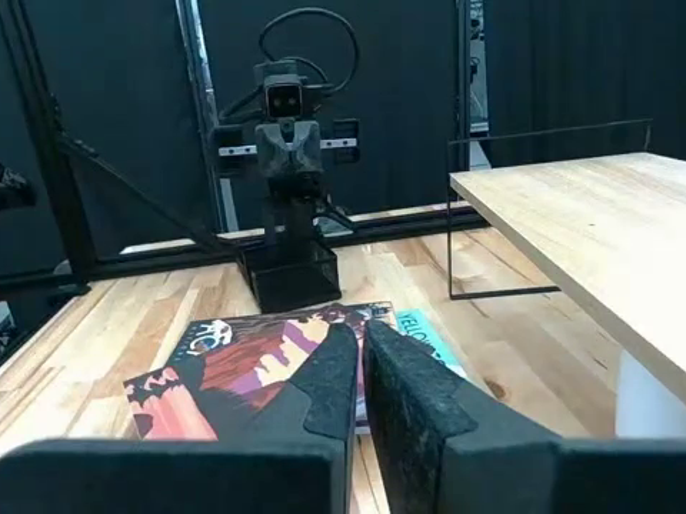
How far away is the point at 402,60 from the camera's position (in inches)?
56.87

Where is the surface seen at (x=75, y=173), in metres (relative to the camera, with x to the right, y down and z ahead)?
(-0.419, -0.131, 0.695)

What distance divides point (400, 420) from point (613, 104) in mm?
1790

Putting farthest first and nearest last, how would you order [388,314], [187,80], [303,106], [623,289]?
[187,80], [303,106], [388,314], [623,289]

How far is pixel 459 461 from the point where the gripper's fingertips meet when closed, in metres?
0.056

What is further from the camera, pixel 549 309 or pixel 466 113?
pixel 466 113

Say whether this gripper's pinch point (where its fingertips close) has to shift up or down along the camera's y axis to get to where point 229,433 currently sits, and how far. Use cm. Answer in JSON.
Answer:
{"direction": "down", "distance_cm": 10.0}

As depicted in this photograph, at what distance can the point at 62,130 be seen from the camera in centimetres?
65.2

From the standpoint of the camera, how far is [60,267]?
2.394 ft

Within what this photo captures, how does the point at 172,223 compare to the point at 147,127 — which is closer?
the point at 172,223

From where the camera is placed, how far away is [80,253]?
707mm

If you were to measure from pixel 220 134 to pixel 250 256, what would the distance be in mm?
155

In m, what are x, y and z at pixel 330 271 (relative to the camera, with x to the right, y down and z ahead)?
(-0.016, 0.019, 0.574)

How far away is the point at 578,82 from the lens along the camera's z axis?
5.001 feet

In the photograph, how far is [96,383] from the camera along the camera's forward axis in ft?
1.459

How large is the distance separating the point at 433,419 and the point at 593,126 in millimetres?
1750

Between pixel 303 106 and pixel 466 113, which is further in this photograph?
pixel 466 113

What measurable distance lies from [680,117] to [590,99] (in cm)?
31.3

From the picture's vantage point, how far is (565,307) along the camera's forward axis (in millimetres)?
504

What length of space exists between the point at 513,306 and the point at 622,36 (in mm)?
1397

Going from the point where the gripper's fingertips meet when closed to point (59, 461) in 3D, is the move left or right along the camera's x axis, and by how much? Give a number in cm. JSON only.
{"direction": "left", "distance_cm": 2.5}

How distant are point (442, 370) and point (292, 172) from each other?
46.5 centimetres

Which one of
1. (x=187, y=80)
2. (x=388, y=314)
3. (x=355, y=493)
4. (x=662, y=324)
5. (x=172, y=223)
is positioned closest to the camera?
(x=662, y=324)

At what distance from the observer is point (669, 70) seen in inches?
60.32

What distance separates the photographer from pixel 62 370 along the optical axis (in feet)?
1.556

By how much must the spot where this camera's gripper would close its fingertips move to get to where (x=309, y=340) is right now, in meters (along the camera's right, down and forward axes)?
(-0.035, 0.056, 0.309)

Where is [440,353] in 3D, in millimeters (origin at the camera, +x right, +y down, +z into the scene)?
(85, 85, 413)
